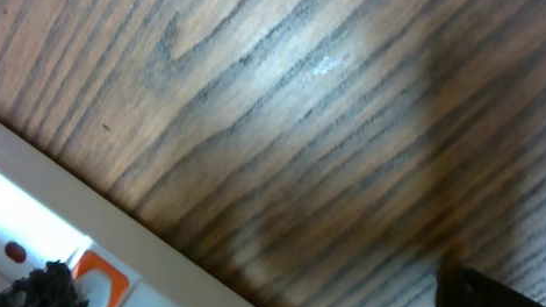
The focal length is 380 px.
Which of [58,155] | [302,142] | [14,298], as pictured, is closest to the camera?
[14,298]

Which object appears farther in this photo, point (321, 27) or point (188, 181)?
point (188, 181)

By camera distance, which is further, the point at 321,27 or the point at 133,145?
the point at 133,145

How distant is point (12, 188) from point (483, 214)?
0.12 m

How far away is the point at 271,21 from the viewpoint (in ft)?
0.31

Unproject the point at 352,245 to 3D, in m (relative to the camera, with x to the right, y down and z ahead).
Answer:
(0.022, 0.025, 0.104)

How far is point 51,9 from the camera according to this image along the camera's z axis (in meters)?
0.11

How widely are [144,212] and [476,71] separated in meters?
0.10

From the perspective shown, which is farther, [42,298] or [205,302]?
[205,302]

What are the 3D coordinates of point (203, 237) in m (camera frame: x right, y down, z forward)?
(-0.021, 0.026, 0.116)

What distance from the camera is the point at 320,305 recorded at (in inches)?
4.39

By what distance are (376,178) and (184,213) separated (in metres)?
0.06

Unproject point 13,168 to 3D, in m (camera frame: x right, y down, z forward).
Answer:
(-0.076, 0.004, 0.109)

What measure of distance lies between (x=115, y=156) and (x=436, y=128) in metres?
0.09

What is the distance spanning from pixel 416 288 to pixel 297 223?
36 millimetres

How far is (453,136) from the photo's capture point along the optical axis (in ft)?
0.30

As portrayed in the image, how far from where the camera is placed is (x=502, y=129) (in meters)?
0.09

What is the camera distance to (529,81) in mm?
83

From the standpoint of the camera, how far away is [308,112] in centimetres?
9.8

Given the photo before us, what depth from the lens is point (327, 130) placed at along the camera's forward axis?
0.10 m

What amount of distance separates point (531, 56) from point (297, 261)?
7.7 cm

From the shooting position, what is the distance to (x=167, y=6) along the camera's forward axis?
0.10 meters

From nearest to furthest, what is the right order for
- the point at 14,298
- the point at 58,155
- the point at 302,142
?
the point at 14,298 < the point at 302,142 < the point at 58,155
